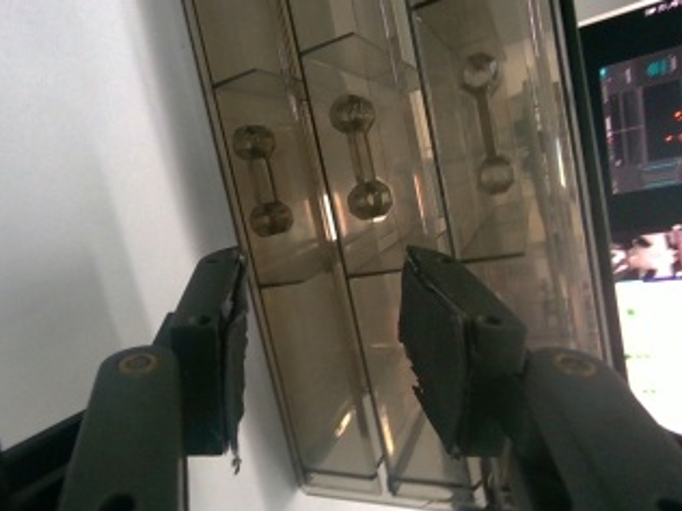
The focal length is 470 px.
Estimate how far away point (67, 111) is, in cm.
11.5
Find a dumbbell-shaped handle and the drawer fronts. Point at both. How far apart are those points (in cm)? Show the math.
Dumbbell-shaped handle: at (359, 156), depth ≈ 14.0 cm
Drawer fronts: at (335, 195), depth ≈ 14.6 cm
Difference across the image ≈ 1.3 cm
Depth difference = 14.6 - 14.0 = 0.6 cm
Distance = √(difference across the image² + depth difference²) = √(1.3² + 0.6²) = 1.4 cm
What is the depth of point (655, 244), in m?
1.354
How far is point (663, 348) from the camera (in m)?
1.405
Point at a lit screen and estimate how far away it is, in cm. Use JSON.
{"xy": [657, 119], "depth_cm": 127.1}
